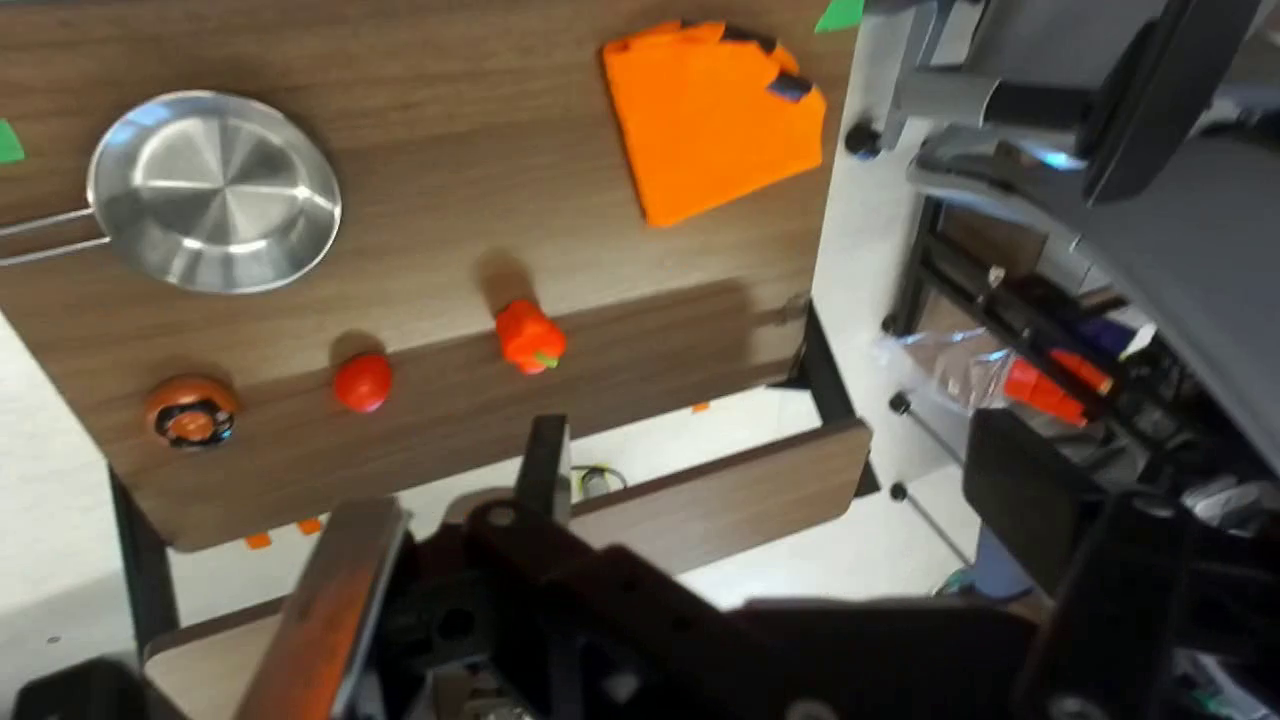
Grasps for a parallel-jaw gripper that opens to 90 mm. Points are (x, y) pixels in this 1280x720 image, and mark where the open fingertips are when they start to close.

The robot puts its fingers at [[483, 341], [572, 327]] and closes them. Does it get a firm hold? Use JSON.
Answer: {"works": true}

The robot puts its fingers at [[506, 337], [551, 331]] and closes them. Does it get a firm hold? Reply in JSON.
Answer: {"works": false, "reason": "too_narrow"}

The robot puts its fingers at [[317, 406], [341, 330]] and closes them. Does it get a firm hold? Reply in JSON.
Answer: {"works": false, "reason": "slips"}

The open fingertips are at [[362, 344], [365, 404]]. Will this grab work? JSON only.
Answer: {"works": true}

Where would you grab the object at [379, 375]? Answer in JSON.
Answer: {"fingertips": [[320, 379], [403, 368]]}

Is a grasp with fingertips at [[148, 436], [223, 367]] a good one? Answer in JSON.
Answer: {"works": true}

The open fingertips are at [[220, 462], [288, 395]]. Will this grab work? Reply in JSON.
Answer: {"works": false, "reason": "misses"}

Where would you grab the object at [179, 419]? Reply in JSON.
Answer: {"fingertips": [[132, 402], [254, 409]]}

